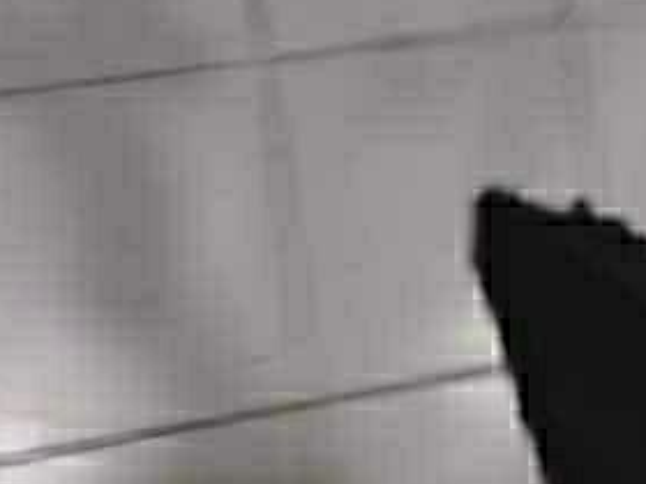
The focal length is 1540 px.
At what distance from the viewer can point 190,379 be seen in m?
1.17

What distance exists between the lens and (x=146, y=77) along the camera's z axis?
118.0cm

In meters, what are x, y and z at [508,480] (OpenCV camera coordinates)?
(0.147, 0.191, 1.245)

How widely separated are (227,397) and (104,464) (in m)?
0.11

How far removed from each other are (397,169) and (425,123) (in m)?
0.05

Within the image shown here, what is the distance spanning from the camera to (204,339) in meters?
1.18

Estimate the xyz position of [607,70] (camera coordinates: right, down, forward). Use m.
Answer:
(0.239, -0.145, 1.301)

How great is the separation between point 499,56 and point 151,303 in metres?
0.36

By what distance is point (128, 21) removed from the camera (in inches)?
46.49

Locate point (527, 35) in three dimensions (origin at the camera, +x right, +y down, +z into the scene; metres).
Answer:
(0.169, -0.172, 1.281)

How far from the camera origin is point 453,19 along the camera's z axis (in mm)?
1262

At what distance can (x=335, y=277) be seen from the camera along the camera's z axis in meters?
1.21

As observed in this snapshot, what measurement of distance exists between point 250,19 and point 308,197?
0.15 m

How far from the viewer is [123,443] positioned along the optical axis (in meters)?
1.15

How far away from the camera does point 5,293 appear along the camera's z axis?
1.13m

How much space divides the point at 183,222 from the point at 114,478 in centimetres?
20.0

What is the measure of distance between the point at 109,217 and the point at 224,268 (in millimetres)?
98

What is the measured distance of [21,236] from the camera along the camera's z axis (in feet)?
3.75
